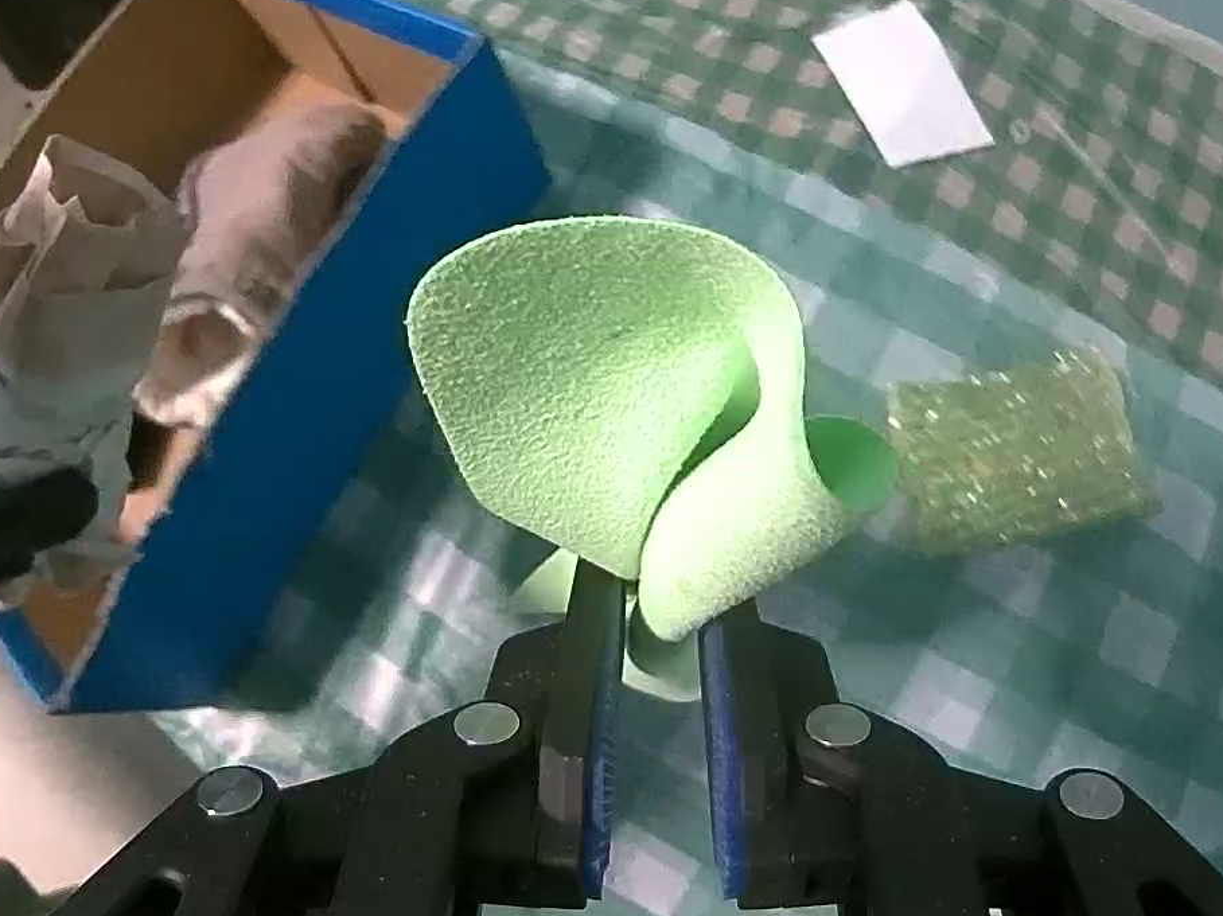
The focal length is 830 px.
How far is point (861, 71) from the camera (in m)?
0.772
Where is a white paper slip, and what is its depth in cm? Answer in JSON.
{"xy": [890, 59], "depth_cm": 76.9}
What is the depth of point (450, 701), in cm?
31.7
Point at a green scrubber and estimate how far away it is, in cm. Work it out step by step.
Pixel: (612, 369)
Edges: (525, 226), (758, 591)
Size in pixels = √((758 − 525)² + (591 − 226)²) = 433 px
Physical size ≈ 5.3 cm
Distance from the camera = focal length × physical size / size in pixels = 830 × 5.3 / 433 = 10.2 cm
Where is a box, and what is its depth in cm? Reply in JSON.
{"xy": [224, 35], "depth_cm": 40.3}
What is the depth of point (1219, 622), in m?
0.286
